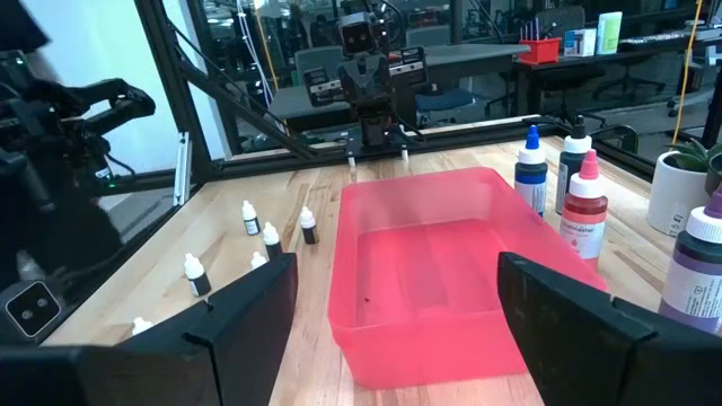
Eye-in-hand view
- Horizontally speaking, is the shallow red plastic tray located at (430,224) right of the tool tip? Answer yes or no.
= Yes.
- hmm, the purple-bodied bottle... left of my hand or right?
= right
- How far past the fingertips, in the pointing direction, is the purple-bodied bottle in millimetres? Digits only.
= 121
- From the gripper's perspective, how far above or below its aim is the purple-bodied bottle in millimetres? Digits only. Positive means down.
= 101
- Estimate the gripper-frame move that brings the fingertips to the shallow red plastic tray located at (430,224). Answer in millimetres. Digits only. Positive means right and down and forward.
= 72, 134, 337
